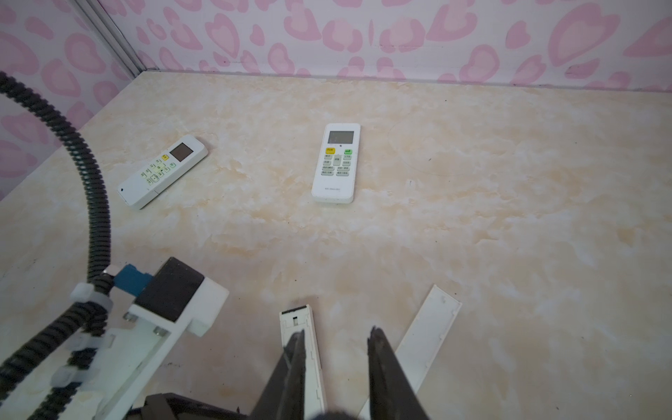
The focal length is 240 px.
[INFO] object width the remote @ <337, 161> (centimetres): 5
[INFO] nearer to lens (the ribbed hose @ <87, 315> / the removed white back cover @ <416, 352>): ribbed hose
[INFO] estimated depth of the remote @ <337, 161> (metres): 0.32
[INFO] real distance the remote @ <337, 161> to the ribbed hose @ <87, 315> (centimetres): 27
